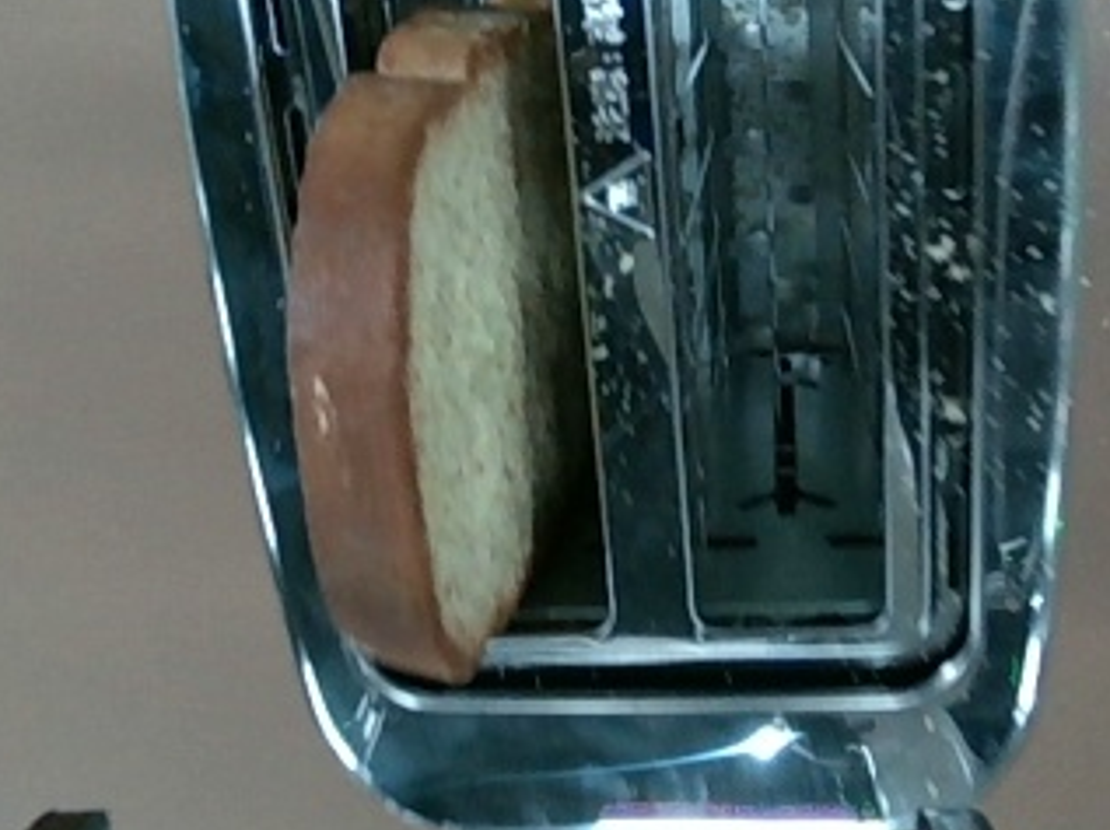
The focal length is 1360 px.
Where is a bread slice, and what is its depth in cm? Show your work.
Location: (432, 274)
Endpoints: (409, 20), (461, 680)
Apparent size = sqrt((461 - 409)^2 + (680 - 20)^2) = 662 px
Actual size ≈ 10.6 cm
Distance from the camera = focal length * actual size / apparent size = 1360 * 10.6 / 662 = 21.8 cm
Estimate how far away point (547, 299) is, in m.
0.240
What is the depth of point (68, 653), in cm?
49.7
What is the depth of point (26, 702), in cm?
50.7
